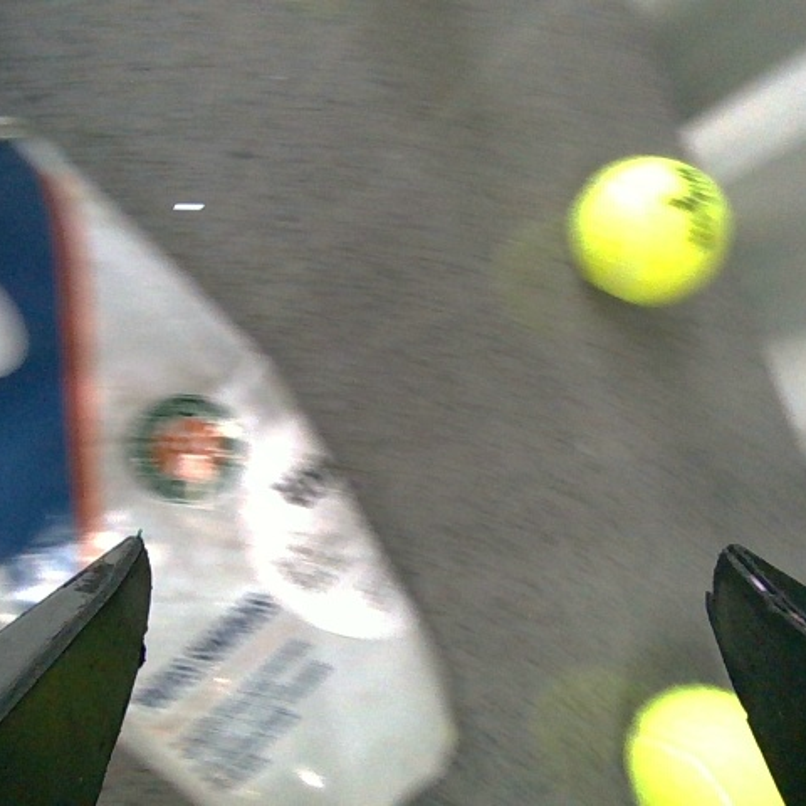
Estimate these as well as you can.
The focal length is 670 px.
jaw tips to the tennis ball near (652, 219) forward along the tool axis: 23 cm
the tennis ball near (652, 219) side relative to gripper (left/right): right
